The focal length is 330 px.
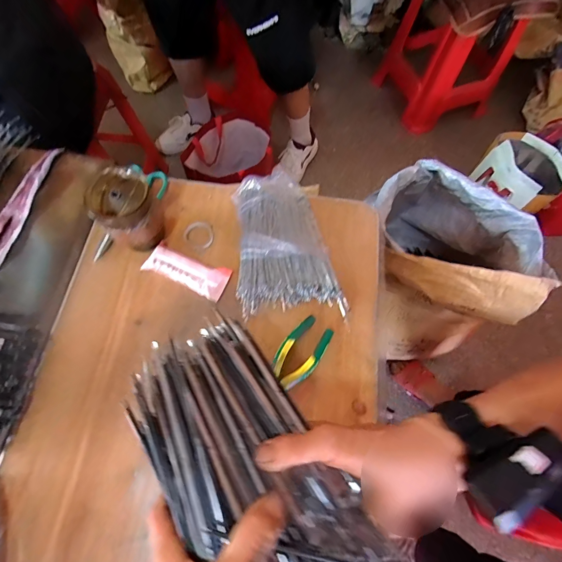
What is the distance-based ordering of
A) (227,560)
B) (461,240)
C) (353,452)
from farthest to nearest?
(461,240), (353,452), (227,560)

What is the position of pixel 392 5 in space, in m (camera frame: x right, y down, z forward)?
(0.566, -1.394, 1.679)

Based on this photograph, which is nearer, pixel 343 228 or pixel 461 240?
pixel 343 228

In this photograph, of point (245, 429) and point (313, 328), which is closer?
point (245, 429)

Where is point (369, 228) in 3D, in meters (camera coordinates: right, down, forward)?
(0.151, -0.090, 0.566)

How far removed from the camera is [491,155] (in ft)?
3.832

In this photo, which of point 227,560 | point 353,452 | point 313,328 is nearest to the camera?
point 227,560

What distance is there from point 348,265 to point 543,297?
1.148 feet

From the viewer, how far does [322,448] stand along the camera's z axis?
25.1 centimetres

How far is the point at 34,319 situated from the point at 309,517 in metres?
0.454

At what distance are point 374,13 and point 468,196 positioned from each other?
139.6cm

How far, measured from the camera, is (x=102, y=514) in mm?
396

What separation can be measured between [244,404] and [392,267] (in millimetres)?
448

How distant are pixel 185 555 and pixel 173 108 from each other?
148.5 cm

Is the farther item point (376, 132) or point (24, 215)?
point (376, 132)

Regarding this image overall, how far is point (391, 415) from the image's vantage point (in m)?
1.017

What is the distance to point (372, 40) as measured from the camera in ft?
5.589

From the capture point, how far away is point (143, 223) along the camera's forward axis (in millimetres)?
471

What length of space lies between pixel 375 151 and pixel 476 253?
809mm

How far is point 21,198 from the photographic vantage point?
54.2cm

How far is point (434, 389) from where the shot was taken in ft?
3.278

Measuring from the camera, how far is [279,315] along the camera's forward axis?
0.497m

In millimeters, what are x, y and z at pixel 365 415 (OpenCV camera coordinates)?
(115, 185, 454)
